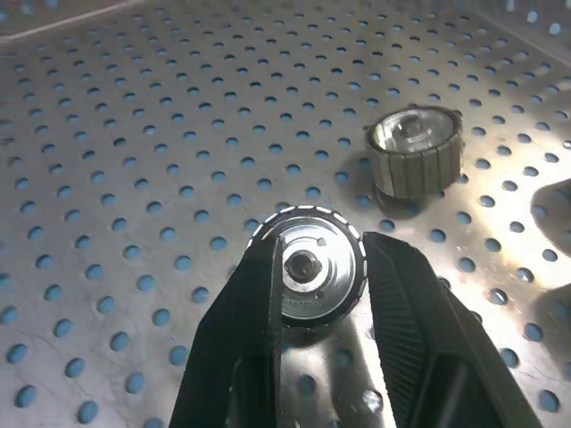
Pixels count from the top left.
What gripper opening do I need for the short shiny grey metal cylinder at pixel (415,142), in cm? Probably around 3.6 cm.
